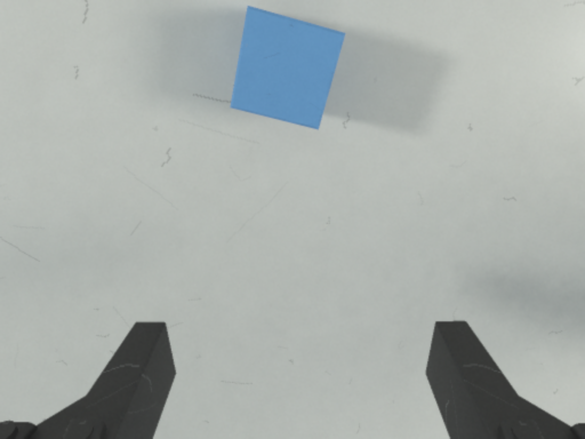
Determine whether the cube located at (285, 68) is positioned at a distance of less than 0.2 meters from the camera. Return a boolean.
Answer: True
How far into the scene is pixel (281, 2), counting from the camera?
Answer: 0.146 meters
Measured from the camera, is pixel (511, 348) farther than pixel (463, 87)? Return a boolean.
Answer: True
the depth at pixel (494, 191)?
Answer: 0.183 meters
